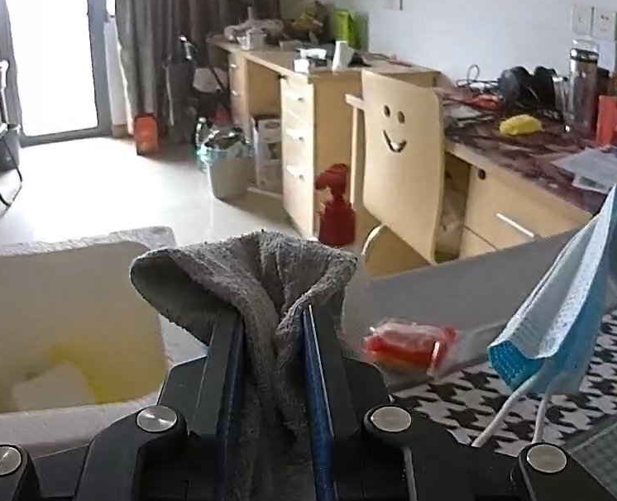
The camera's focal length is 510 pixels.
Operator: Find the distance between point (101, 378) and the camera. Tell me briefly.
Robot: Looks like 0.326 m.
Operator: Point (32, 62) is how far from point (197, 32)? Tell me briefly.
Robot: Best guess: 1.257 m.
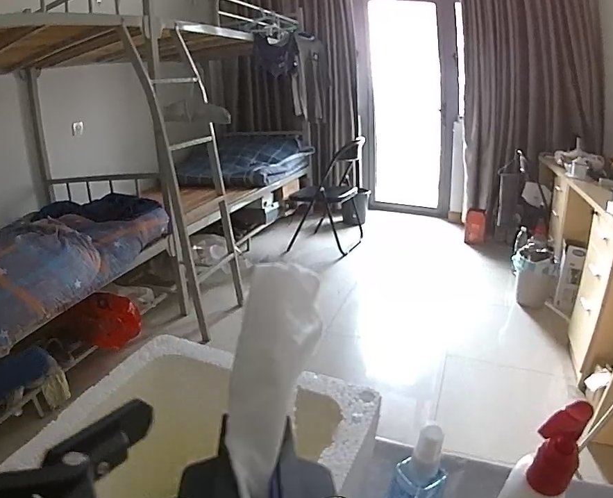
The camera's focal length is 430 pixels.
Operator: Find the distance between point (231, 301) and the camera. Tell me briefly.
Robot: Looks like 2.258 m.
Operator: Point (231, 301) is how far from point (532, 462)? Tell me briefly.
Robot: Best guess: 2.147 m.
